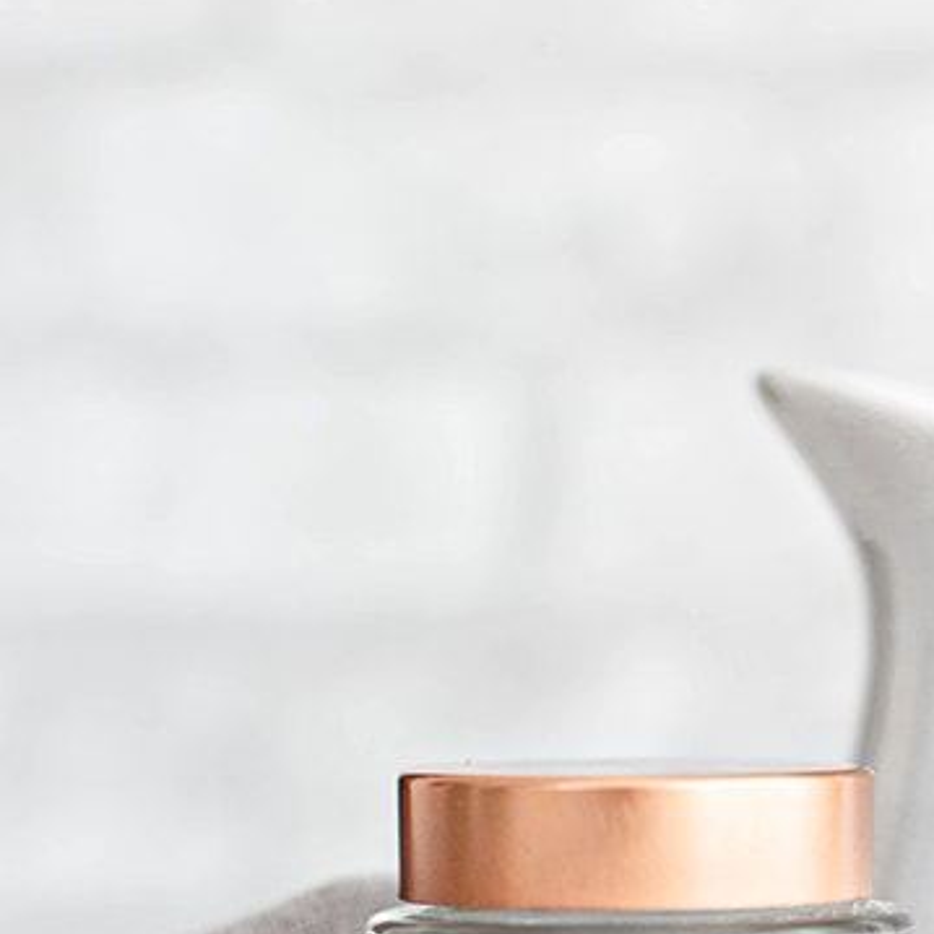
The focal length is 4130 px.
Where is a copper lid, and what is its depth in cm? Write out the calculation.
Pixel: (636, 841)
Edge pixels: (399, 841), (870, 841)
Span in the image = 870 − 399 = 471 px
Physical span ≈ 4.8 cm
Depth = focal length × physical span / span in the image = 4130 × 4.8 / 471 = 42.1 cm
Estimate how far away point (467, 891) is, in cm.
42.8
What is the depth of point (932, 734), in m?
0.478
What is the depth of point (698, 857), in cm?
42.4
